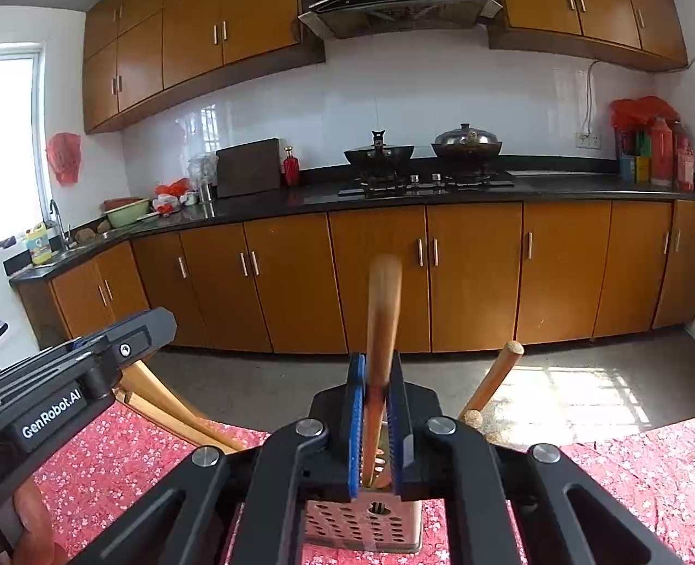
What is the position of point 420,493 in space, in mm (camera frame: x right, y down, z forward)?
(16, 49, 66)

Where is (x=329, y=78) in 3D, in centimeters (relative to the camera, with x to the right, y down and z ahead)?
(-11.7, -108.8, 157.6)

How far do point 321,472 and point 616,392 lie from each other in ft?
4.909

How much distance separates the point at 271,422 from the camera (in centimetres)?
126.6

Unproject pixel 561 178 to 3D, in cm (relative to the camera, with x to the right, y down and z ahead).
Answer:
(98.7, -48.3, 128.7)

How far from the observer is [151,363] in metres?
1.706

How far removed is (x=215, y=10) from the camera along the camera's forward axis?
116.9 centimetres

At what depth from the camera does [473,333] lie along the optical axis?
1.380m

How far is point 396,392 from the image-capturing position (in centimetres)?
9.5

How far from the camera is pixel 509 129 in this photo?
148.3cm

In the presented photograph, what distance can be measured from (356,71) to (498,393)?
1.691 meters

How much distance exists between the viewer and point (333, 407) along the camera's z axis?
0.093 m

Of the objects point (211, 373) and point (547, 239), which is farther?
point (211, 373)

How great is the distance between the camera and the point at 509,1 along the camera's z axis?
36.86 inches

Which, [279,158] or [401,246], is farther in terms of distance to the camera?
[279,158]

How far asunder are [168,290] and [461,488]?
1844 millimetres

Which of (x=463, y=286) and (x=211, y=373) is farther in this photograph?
(x=211, y=373)

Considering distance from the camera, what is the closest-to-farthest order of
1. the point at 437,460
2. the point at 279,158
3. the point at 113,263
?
the point at 437,460
the point at 113,263
the point at 279,158

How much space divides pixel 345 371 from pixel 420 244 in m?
0.674

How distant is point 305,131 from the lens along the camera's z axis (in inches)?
67.50

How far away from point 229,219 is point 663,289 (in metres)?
2.050

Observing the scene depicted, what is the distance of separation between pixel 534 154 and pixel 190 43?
6.246 feet

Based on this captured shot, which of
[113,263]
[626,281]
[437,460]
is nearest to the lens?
[437,460]
